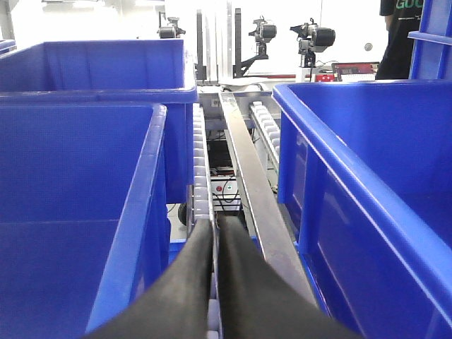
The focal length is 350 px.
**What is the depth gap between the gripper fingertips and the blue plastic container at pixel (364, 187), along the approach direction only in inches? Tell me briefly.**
Estimated 3.5 inches.

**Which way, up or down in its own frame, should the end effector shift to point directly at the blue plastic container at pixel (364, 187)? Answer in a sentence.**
You'd move down.

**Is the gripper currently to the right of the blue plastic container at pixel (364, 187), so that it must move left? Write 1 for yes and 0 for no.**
0

